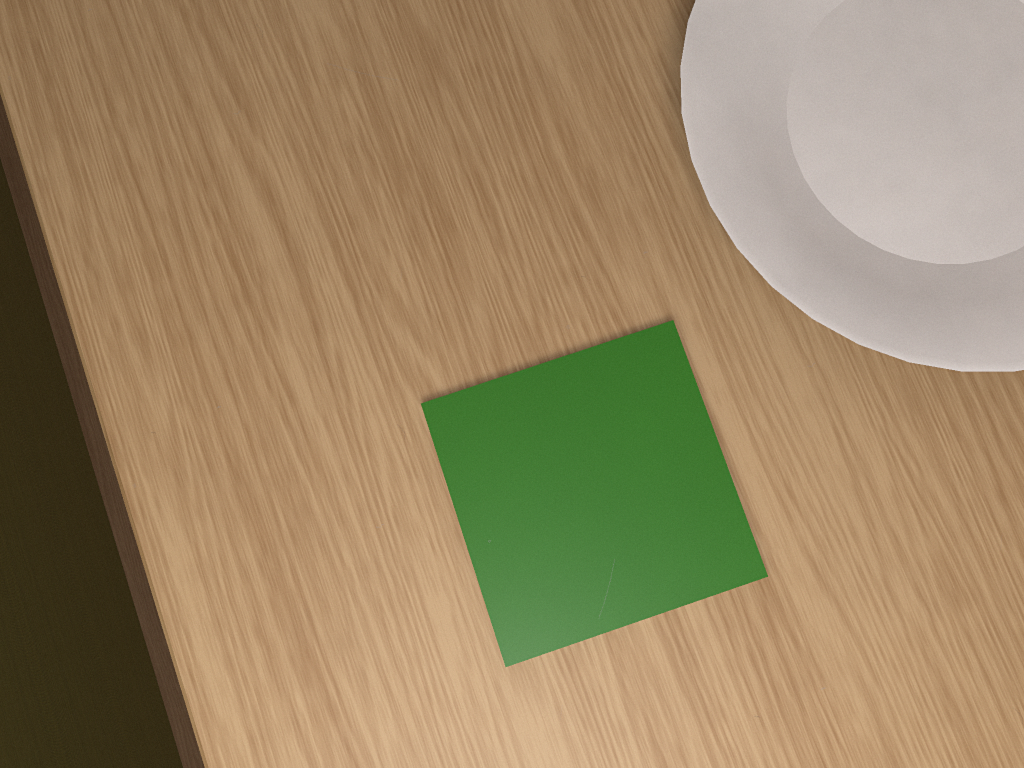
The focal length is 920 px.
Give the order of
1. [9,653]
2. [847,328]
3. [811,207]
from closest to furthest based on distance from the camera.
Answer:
[847,328] < [811,207] < [9,653]

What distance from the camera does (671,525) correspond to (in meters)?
0.317

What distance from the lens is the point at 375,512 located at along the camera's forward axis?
0.321 meters

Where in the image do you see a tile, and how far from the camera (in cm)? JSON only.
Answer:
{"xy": [592, 492], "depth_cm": 31.9}

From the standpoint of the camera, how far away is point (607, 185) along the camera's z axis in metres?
0.339

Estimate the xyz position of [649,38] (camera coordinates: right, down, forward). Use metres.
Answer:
(0.052, -0.130, 0.348)

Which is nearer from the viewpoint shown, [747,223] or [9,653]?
[747,223]

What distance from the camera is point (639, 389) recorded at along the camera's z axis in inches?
12.78

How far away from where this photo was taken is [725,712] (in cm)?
31.0

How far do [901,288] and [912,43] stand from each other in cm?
9.6

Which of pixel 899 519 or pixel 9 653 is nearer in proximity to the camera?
pixel 899 519

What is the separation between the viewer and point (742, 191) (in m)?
0.320

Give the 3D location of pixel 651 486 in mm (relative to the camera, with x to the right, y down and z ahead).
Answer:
(48, 35, 319)

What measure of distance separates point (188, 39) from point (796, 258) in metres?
0.238

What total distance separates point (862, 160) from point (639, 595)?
6.93 inches

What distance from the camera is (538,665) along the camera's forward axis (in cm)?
31.3

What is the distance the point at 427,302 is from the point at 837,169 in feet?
0.513

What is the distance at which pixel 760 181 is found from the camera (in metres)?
0.326
